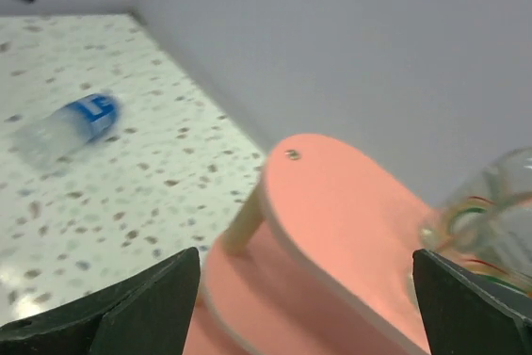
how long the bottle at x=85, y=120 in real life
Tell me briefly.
About 7.0 in, I think.

